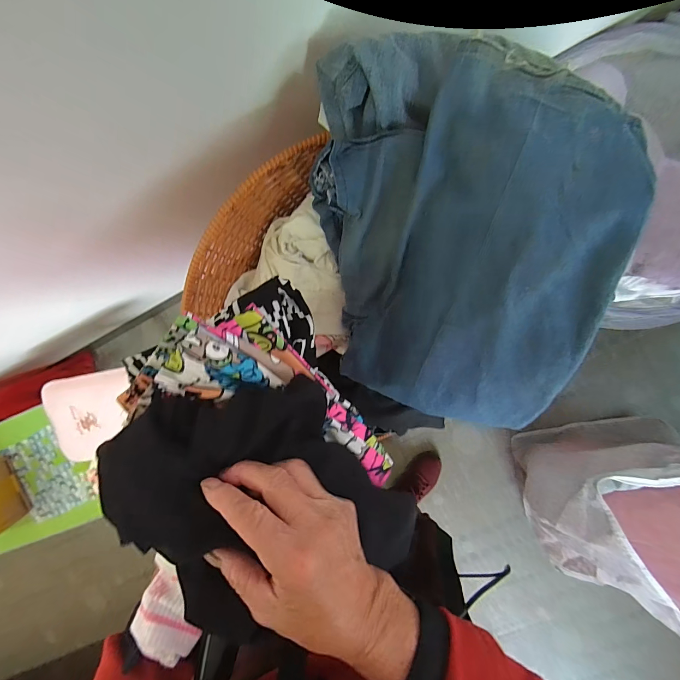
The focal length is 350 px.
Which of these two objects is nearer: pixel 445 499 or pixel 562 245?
pixel 562 245

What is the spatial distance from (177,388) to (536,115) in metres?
0.38

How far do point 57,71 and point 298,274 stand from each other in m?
0.60

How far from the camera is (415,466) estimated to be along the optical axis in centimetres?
102.6

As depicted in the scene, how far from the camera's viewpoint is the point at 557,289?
312 mm

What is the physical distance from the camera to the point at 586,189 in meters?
0.30

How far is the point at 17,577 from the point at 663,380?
233.3 cm

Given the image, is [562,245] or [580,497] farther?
[580,497]

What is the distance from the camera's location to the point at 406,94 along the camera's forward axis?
334 mm

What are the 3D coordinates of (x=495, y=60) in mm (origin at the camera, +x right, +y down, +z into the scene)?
(139, -249, 310)

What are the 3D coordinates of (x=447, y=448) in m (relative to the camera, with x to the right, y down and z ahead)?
(0.312, 0.316, 1.011)

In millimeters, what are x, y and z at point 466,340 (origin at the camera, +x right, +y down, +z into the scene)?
(128, 0, 349)

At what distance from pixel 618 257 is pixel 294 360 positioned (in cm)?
28.7

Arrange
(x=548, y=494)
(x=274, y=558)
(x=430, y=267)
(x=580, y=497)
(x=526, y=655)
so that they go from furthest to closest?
1. (x=526, y=655)
2. (x=548, y=494)
3. (x=580, y=497)
4. (x=430, y=267)
5. (x=274, y=558)

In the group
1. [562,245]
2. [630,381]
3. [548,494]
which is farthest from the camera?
[630,381]

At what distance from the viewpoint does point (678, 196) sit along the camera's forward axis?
0.61 m

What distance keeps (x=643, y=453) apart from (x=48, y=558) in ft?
6.58

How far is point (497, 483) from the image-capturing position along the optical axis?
1009mm

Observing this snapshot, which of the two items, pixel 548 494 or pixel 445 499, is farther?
pixel 445 499

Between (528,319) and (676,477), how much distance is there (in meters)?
0.66

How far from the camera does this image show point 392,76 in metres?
0.32

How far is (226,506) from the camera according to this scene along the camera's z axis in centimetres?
20.9

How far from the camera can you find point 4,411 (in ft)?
3.00
